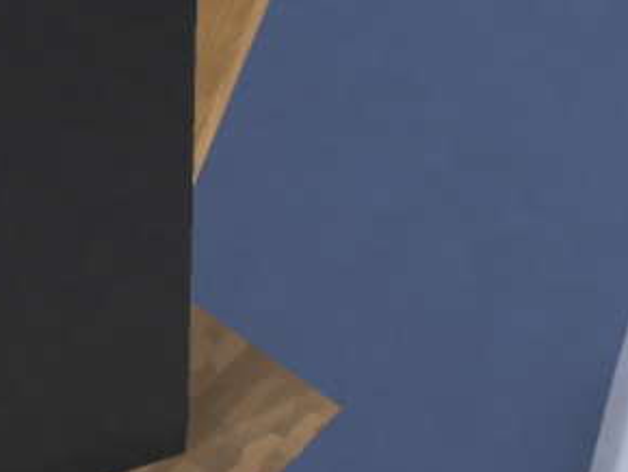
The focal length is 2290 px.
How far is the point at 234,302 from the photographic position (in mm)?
2230

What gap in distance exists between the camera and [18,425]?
1246mm

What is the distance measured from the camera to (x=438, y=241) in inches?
90.04

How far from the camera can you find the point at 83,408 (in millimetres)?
1258

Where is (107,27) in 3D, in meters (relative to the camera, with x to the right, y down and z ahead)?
(-0.091, -0.092, 1.016)

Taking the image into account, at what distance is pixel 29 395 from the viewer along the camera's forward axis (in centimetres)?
122.6

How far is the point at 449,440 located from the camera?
2150 millimetres

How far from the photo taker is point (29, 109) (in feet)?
3.408

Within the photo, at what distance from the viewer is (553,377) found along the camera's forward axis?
2199 millimetres

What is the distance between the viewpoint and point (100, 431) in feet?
4.217

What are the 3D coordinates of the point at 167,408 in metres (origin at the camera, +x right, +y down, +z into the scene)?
(-0.083, 0.097, 1.294)

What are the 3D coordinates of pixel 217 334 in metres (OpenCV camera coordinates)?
(-0.059, 0.060, 1.393)
